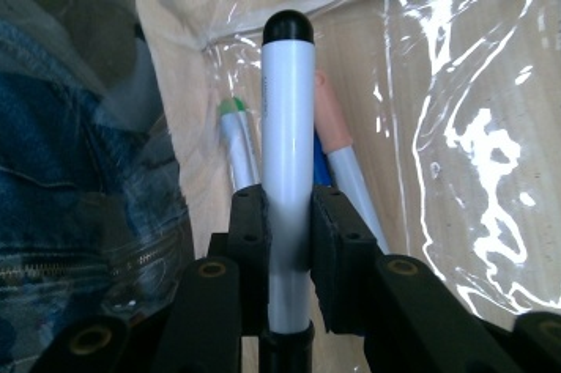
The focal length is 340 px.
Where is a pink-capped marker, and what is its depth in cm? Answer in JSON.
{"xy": [331, 129], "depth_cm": 19.1}
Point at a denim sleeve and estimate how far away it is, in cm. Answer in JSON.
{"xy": [59, 240], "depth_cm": 19.0}
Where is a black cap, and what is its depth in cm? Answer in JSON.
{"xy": [287, 27], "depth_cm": 9.4}
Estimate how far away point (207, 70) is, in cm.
20.6
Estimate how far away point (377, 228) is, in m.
0.187
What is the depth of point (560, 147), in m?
0.187
